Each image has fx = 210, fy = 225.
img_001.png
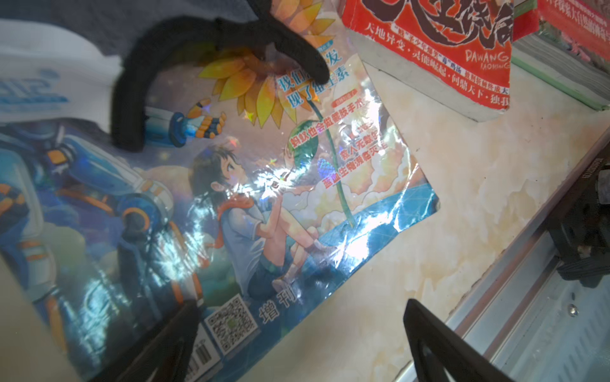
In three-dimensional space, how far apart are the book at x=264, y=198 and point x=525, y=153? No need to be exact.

Approx. 25 centimeters

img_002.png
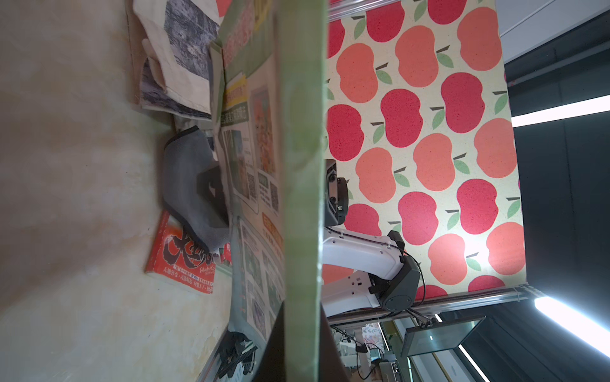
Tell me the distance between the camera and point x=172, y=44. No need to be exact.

Approx. 41 centimeters

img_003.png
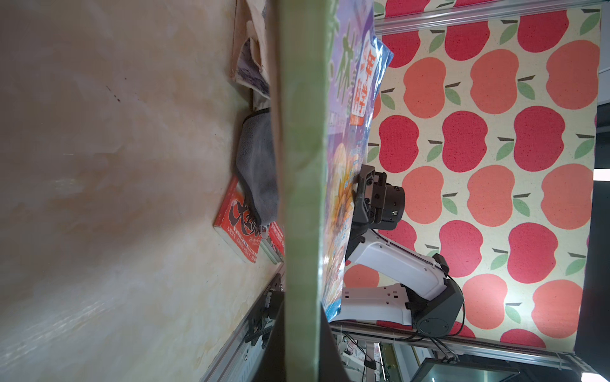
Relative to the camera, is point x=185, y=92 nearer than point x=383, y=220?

Yes

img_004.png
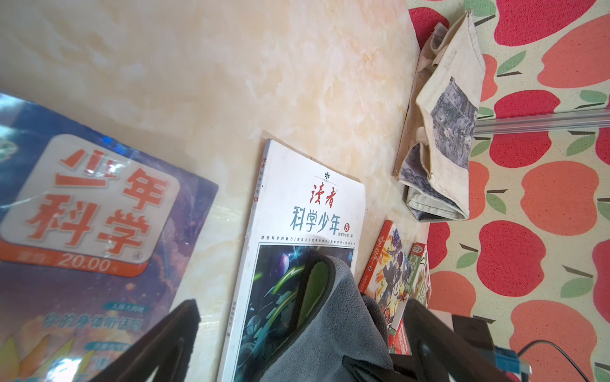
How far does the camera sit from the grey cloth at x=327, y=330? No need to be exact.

Approx. 22 centimeters

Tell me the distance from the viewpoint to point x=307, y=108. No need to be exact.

Approx. 22 centimeters

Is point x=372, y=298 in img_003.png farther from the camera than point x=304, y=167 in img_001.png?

Yes

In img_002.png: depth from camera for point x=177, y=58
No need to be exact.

Approx. 41 centimeters

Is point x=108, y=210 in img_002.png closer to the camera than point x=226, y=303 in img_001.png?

No

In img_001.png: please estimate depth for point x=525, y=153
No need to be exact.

Approx. 20 centimeters

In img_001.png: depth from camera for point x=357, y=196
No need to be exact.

Approx. 13 centimeters

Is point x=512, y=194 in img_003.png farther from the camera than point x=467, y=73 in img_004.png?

Yes

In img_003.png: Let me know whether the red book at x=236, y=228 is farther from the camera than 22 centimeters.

Yes

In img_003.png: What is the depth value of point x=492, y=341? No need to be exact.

Approx. 73 centimeters

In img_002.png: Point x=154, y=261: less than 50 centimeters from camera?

Yes

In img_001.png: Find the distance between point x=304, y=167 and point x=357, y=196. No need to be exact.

Approx. 4 centimeters

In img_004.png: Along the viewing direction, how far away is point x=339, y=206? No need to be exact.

Approx. 28 centimeters

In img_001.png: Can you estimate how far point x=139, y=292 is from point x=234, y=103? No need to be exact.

Approx. 9 centimeters

